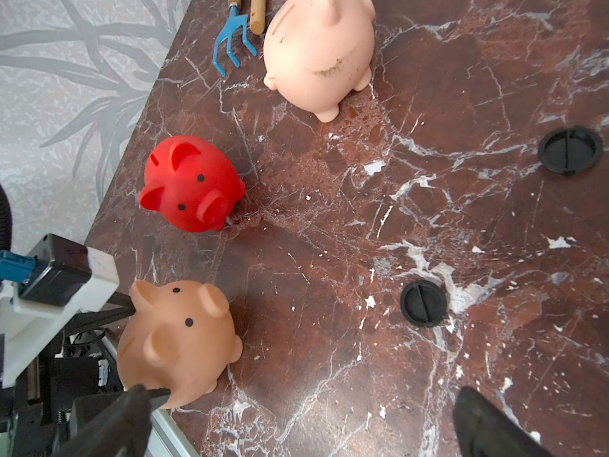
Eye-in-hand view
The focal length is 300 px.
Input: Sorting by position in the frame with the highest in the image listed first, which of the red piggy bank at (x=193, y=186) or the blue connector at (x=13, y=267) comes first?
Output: The red piggy bank.
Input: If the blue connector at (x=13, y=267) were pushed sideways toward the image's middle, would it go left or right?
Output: Right.
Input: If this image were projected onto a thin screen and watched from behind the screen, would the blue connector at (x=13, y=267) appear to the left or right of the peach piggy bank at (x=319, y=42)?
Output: Right.
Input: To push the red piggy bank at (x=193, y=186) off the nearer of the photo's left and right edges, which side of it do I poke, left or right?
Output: Right.
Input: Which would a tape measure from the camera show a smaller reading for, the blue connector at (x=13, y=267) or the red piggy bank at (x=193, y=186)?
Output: The blue connector.
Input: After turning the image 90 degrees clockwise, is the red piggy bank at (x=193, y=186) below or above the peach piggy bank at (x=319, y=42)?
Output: Above.
